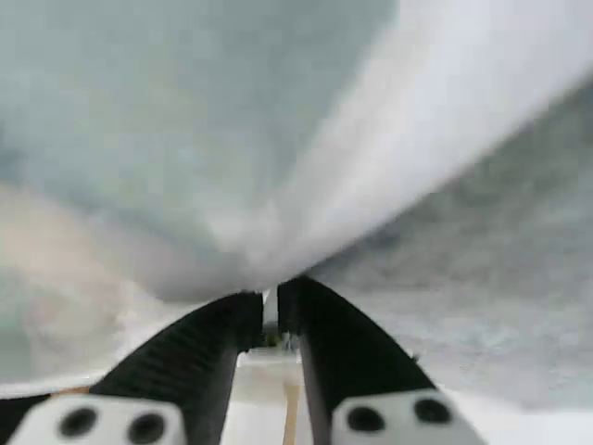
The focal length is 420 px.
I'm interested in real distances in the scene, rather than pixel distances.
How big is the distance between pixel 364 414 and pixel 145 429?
3.8cm

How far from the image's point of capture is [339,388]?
0.271 ft

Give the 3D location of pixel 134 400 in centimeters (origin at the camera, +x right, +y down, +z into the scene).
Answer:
(-2.8, 3.3, 7.6)

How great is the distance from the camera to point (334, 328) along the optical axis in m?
0.10

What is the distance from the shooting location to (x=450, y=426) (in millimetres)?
72

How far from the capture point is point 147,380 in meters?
0.08

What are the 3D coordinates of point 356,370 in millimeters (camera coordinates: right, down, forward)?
(13, 31, 86)

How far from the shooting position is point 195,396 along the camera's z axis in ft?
0.27

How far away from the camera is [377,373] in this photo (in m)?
0.09

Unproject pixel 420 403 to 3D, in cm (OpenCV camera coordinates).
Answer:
(2.3, 3.3, 7.7)

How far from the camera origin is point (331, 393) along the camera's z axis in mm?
82

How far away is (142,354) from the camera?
91mm

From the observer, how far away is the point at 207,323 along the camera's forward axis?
0.344 ft
